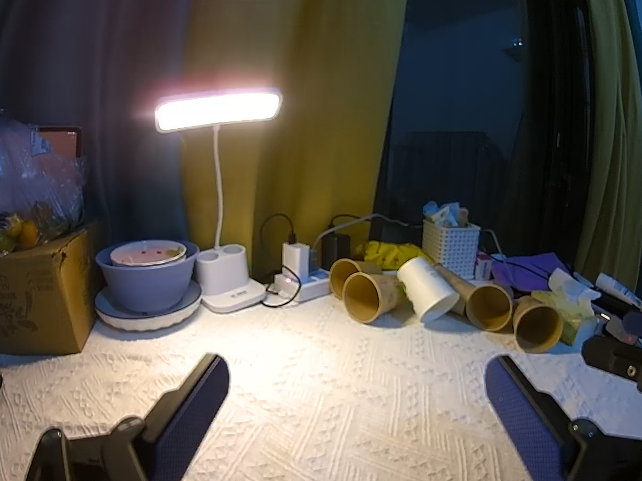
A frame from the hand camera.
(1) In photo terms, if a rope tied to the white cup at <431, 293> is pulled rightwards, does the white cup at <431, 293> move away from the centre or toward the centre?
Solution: Away from the centre.
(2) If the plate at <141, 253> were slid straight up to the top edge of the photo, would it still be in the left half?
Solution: Yes.
